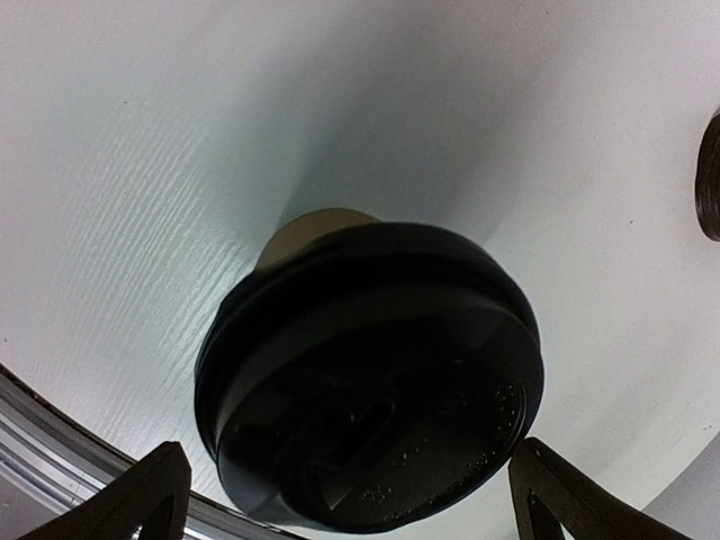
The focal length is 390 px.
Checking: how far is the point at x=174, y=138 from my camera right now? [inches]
5.8
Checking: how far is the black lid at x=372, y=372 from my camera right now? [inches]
2.8
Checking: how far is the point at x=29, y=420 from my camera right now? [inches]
7.4
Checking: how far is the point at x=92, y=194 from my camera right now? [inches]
5.9
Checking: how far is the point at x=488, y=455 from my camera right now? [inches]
3.4
